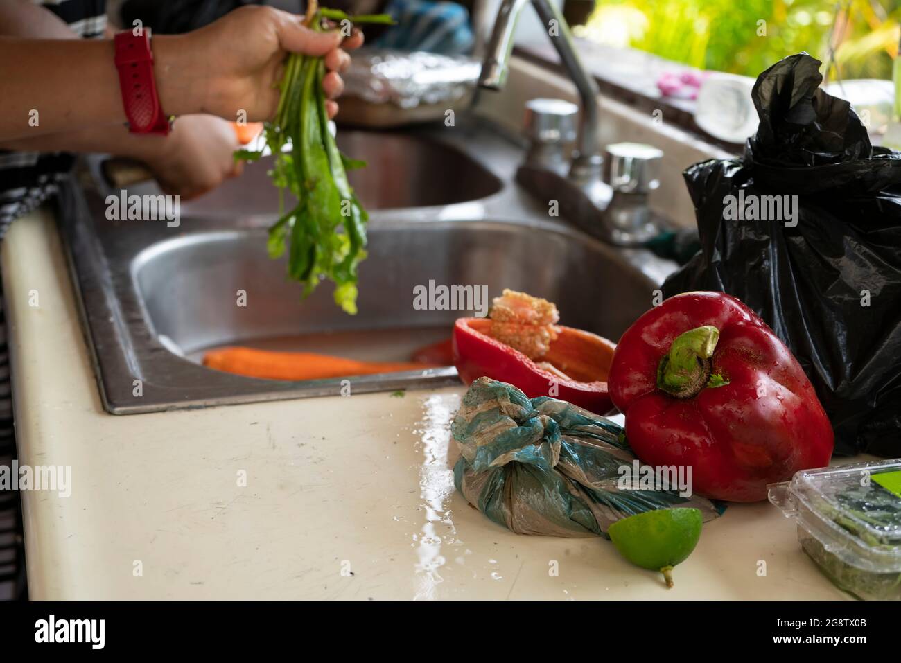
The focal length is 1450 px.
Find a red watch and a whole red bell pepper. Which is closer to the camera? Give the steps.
Red watch: at (138, 83), depth ≈ 86.3 cm
Whole red bell pepper: at (717, 396), depth ≈ 67.5 cm
Compare the depths: 67.5 < 86.3
Closer: whole red bell pepper
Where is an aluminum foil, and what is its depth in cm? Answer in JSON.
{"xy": [408, 77], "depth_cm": 130.8}
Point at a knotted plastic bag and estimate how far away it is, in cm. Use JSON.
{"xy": [548, 465], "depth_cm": 68.2}
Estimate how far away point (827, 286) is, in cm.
75.0
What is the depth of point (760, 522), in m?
0.697
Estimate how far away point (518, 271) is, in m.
1.114
